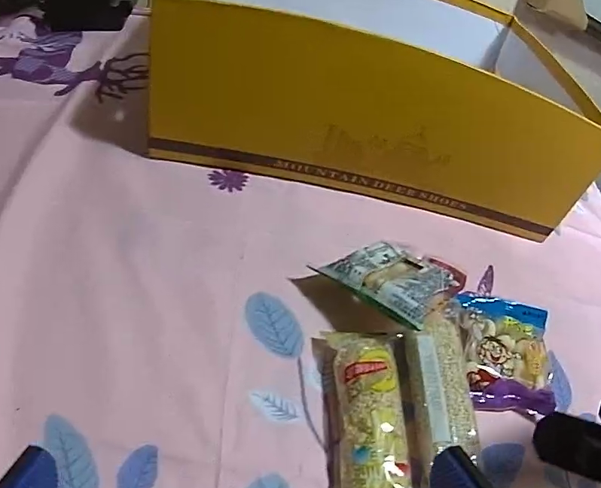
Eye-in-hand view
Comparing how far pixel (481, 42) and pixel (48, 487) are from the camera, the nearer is pixel (48, 487).
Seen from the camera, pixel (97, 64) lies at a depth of 38 centimeters.
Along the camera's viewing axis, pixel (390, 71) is 26 centimeters out.
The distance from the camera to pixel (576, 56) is 59 centimeters.
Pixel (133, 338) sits 22 centimeters from the camera.
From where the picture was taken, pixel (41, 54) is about 38 centimeters away.
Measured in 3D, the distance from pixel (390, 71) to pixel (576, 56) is 55 centimeters.
